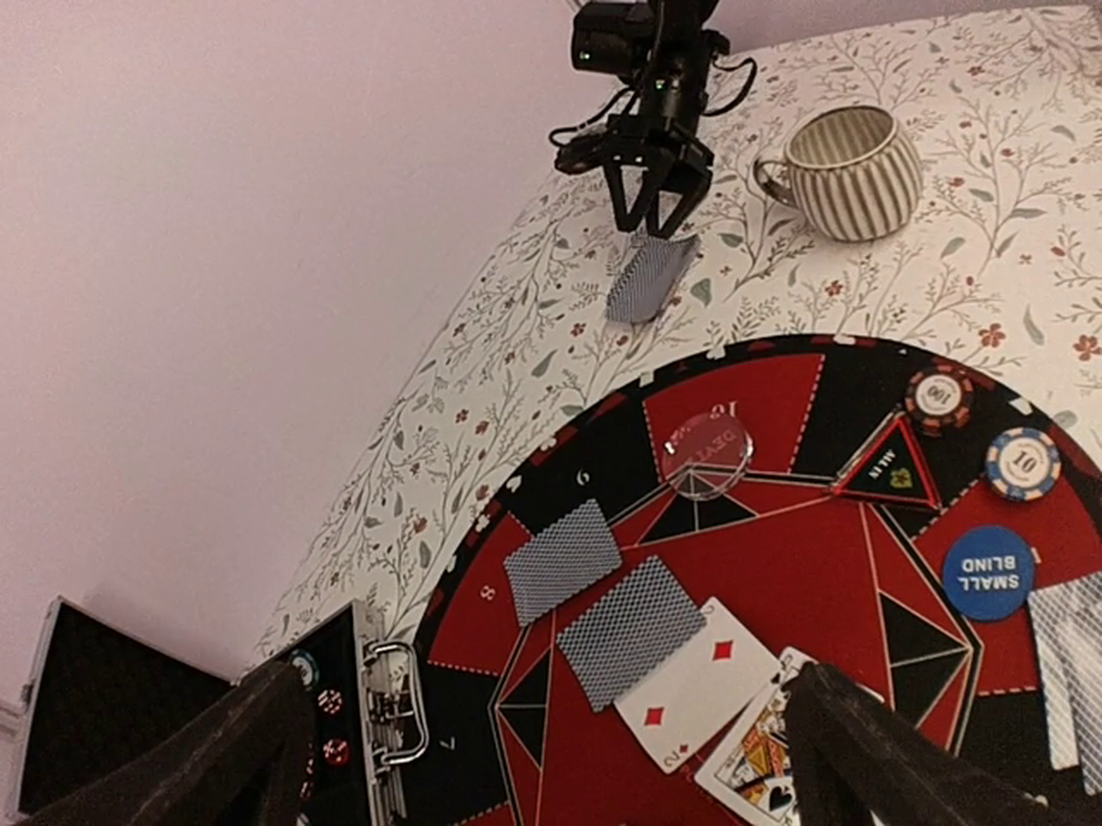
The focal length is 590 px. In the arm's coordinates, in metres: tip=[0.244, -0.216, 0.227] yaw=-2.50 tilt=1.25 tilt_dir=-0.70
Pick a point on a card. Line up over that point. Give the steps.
Card: at (706, 684)
Going straight down, the gripper lands at: (804, 765)
Error right in the image: about -0.044 m
Error up in the image: about 0.054 m
Image right, in the arm's axes = (cos(yaw), sin(yaw)) = (cos(-2.50), sin(-2.50)) = (-0.801, -0.598)
Image up, in the arm's axes = (-sin(yaw), cos(yaw)) = (0.598, -0.801)
Move = error right * image right + error up * image up = -0.044 * (-0.801, -0.598) + 0.054 * (0.598, -0.801) = (0.068, -0.017) m
Target = tip + move = (0.244, -0.216) + (0.068, -0.017) = (0.312, -0.233) m
Distance to move = sqrt(0.068^2 + (-0.017)^2) = 0.070 m
Already lined up (within 0.02 m)? 0.070 >= 0.02, so no
